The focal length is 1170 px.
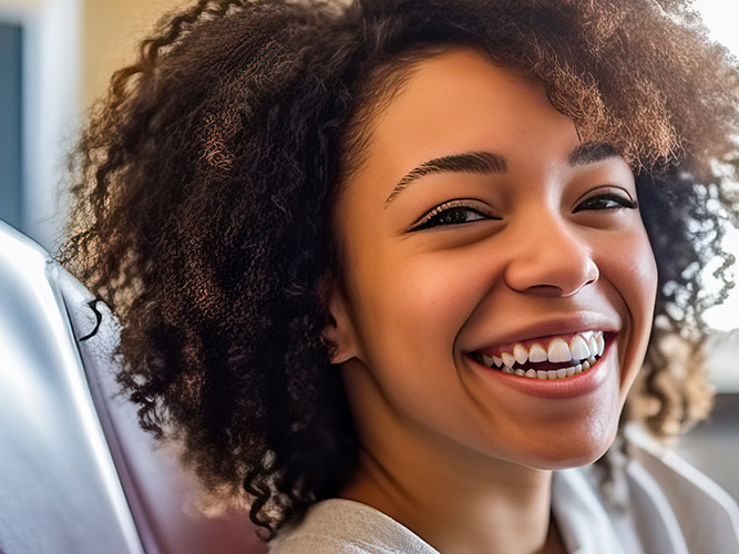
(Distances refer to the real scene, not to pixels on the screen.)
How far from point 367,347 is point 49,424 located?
0.89ft

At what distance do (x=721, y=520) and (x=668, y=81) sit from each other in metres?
0.43

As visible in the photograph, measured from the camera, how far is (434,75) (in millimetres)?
737

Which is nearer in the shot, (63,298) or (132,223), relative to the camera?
(132,223)

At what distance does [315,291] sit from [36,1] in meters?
2.65

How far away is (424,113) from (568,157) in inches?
3.7

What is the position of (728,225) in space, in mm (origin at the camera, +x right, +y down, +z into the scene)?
(311, -45, 984)

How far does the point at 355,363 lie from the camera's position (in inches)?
31.9

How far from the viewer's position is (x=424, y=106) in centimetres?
73

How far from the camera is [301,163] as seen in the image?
0.77 metres

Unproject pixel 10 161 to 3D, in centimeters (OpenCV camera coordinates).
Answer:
(-92, -30, 316)

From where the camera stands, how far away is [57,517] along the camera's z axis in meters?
0.83

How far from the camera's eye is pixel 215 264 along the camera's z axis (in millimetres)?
784

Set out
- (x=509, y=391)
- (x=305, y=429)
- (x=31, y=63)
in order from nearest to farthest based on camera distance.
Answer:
(x=509, y=391) < (x=305, y=429) < (x=31, y=63)

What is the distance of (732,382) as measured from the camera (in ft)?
8.66

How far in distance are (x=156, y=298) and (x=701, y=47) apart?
1.37 feet

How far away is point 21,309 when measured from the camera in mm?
951

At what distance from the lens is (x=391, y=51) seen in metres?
0.76

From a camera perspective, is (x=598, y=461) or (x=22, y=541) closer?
(x=22, y=541)

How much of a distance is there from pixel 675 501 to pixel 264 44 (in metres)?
0.57

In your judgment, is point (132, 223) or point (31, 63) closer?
point (132, 223)

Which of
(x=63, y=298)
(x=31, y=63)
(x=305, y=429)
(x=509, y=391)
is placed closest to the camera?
(x=509, y=391)

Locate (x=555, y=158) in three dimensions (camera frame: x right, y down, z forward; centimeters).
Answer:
(11, -7, 71)
